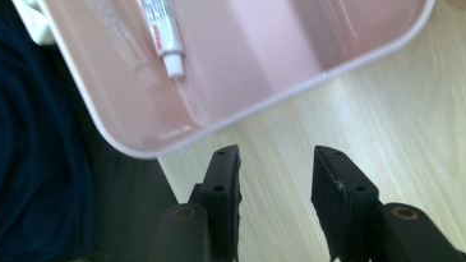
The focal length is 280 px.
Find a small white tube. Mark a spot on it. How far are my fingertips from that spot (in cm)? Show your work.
Where the fingertips would meet: pixel (274, 173), depth ≈ 11.2 cm
Small white tube: pixel (162, 33), depth ≈ 22.6 cm
Forward = object depth - fingertip depth = 22.6 - 11.2 = 11.4 cm
Right of the fingertips ≈ -8.2 cm
Down from the fingertips ≈ -10.5 cm
Straight-line distance = sqrt(forward^2 + right^2 + down^2) = sqrt(11.4^2 + (-8.2)^2 + (-10.5)^2) = 17.5 cm
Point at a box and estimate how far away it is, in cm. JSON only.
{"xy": [250, 95], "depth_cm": 24.2}
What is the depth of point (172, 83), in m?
0.244
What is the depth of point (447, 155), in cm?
23.4
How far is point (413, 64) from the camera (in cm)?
22.7
